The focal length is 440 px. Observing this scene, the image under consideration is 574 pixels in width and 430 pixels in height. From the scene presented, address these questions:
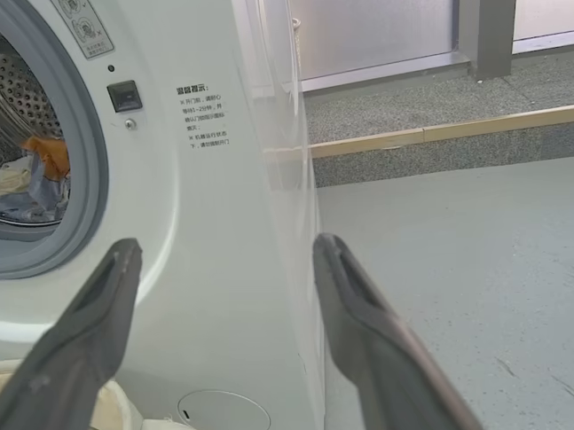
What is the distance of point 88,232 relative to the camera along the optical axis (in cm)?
39.7

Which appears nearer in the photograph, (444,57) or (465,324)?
(465,324)

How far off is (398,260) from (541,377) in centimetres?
28.8

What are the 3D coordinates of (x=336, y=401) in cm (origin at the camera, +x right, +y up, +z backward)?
(6.4, -25.1, -61.4)

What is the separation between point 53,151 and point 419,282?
620mm

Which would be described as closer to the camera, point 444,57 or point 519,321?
point 519,321

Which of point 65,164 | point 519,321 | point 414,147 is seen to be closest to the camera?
point 65,164

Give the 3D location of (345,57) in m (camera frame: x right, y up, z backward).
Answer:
(0.159, 0.436, -1.209)

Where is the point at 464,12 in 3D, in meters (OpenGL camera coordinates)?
(0.441, 0.507, -1.116)

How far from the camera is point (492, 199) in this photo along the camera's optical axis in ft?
3.089

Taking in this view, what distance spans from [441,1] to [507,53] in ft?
0.687

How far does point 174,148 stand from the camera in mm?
321

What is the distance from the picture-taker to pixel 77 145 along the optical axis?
336mm

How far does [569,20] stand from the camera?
45.31 inches

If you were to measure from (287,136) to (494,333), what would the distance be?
449 millimetres

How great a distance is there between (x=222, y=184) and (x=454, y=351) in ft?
1.606

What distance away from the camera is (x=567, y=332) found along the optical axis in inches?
26.32

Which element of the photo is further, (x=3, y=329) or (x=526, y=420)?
(x=526, y=420)

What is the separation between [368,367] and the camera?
0.256 feet

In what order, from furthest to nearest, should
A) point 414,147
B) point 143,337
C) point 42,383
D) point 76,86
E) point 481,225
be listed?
point 414,147, point 481,225, point 143,337, point 76,86, point 42,383

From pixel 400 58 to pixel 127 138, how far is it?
104.7cm

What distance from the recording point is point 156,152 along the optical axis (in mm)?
340

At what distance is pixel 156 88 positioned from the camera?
308 mm
